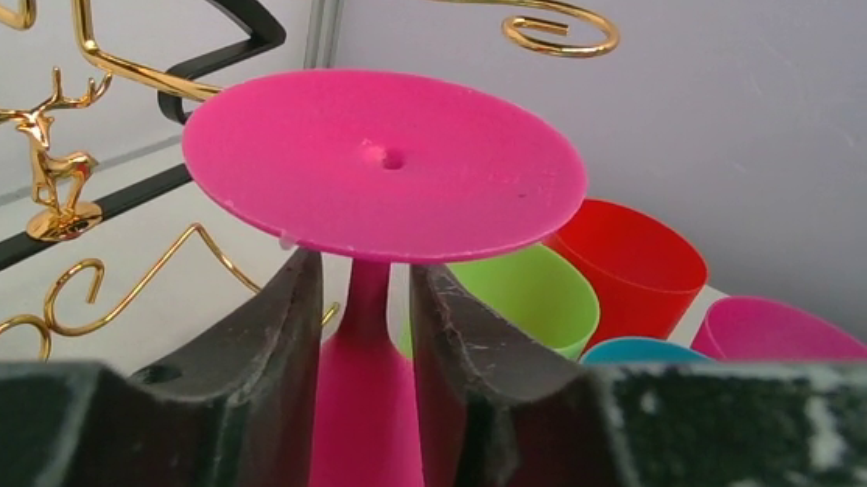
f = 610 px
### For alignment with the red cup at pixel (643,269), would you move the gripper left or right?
right

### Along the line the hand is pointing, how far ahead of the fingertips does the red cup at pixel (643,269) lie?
about 10.0 centimetres

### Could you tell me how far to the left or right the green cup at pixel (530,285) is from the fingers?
right: 8.1 centimetres

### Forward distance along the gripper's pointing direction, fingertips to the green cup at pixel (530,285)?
about 7.3 centimetres

